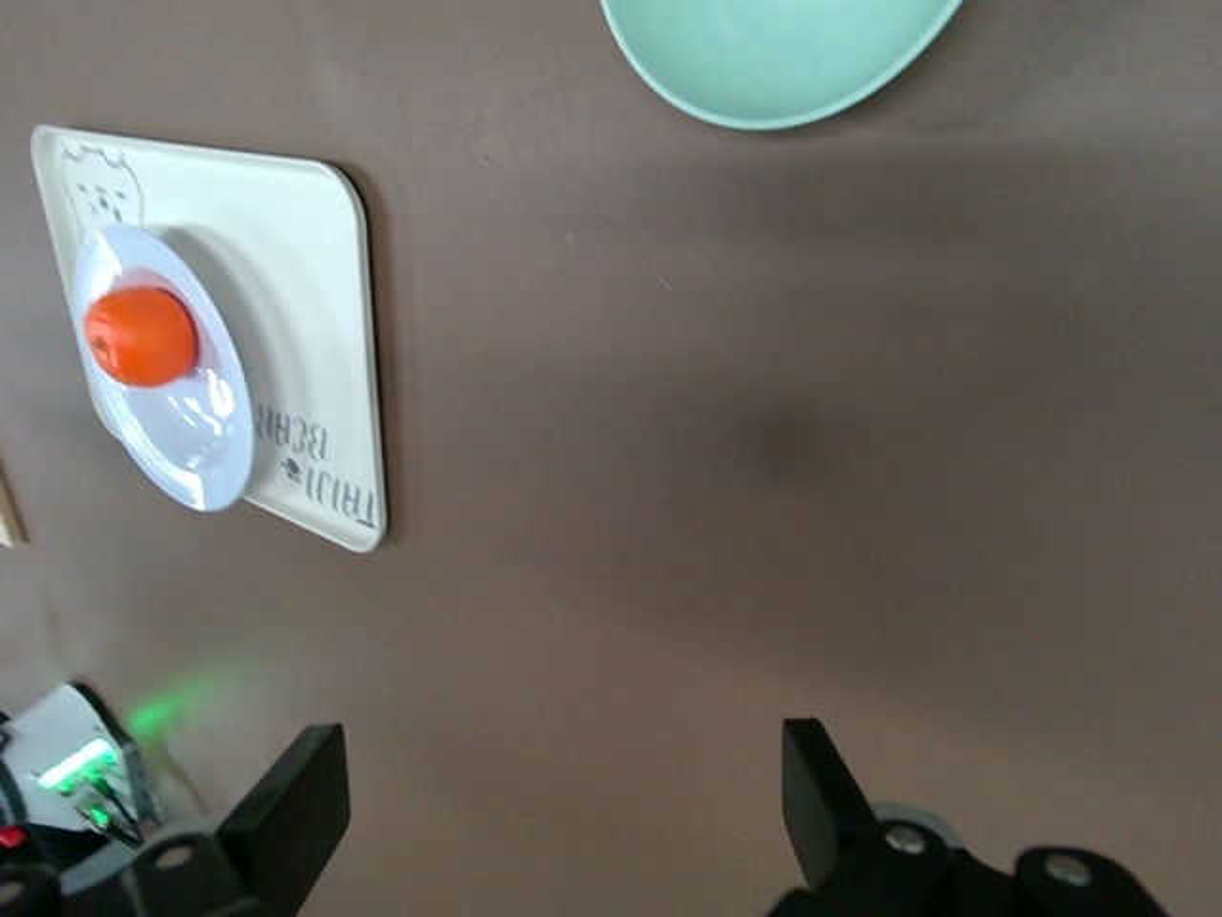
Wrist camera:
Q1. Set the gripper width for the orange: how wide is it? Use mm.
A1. 73 mm

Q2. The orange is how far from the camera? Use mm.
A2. 533 mm

